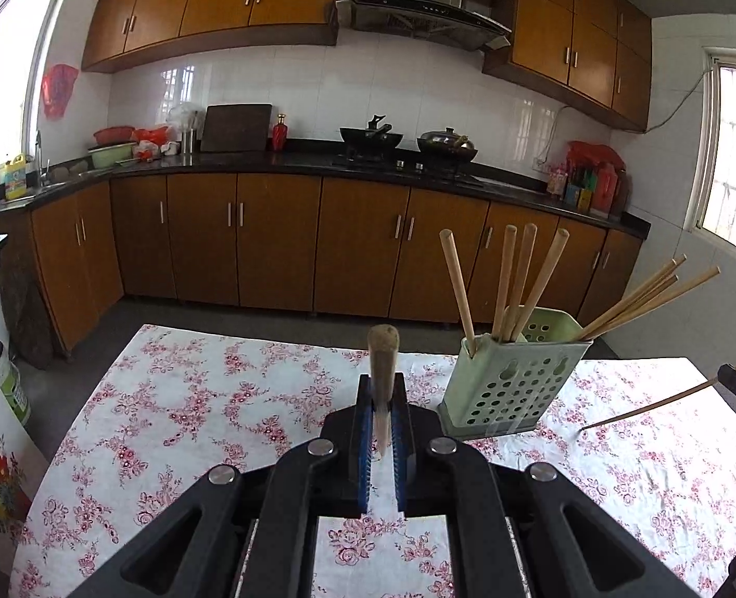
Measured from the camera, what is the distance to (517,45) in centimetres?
111.0

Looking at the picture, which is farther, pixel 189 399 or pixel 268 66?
pixel 268 66

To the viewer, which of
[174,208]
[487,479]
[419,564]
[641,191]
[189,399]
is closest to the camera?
[487,479]

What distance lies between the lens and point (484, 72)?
146.5cm

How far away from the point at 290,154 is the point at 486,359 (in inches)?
62.82

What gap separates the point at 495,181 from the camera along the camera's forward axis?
1778 mm

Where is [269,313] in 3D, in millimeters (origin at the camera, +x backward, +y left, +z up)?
(-1605, 509, -74)

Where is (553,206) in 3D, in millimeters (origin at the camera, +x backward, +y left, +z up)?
(-1397, -942, 479)

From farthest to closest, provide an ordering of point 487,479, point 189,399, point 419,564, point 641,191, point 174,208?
point 641,191, point 174,208, point 189,399, point 419,564, point 487,479

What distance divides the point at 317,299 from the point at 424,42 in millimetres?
1592

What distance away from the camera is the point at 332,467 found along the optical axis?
0.245ft

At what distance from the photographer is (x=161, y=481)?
214 millimetres

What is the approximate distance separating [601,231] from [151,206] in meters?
2.330

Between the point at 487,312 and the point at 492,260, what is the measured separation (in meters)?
0.301

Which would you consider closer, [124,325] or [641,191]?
[124,325]

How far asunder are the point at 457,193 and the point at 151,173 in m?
1.419

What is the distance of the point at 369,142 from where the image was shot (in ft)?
4.461

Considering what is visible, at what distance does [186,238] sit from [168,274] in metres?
0.243

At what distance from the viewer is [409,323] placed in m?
1.678

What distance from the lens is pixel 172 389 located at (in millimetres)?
317

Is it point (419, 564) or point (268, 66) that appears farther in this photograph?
point (268, 66)

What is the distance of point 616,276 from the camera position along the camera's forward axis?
1.536 meters

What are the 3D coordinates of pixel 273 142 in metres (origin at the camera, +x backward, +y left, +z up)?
(-1.599, 0.536, 0.874)
